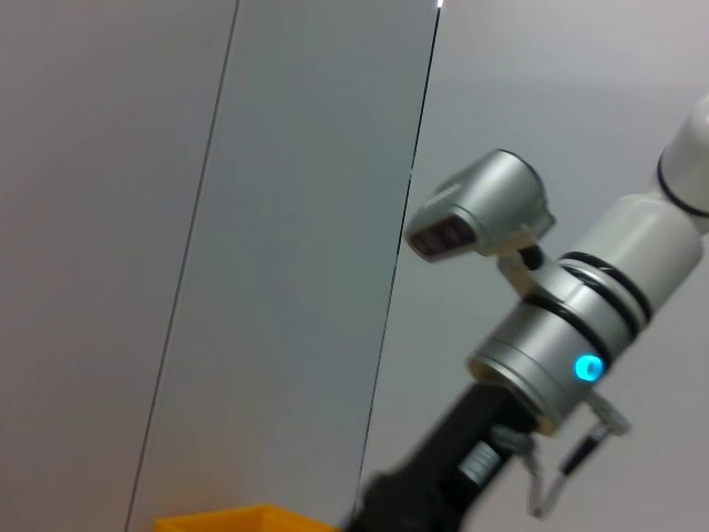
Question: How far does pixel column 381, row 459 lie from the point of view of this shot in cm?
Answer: About 84.3 cm from the camera.

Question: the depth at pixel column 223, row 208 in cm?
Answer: Somewhere near 56.6 cm.

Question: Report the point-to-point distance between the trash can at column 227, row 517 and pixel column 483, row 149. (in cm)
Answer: Roughly 54.3 cm in a straight line.

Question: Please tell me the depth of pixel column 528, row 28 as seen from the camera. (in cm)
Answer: Maybe 87.7 cm.

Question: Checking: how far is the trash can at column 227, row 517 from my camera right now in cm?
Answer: Around 57.8 cm.

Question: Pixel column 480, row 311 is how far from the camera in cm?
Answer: 83.0 cm.

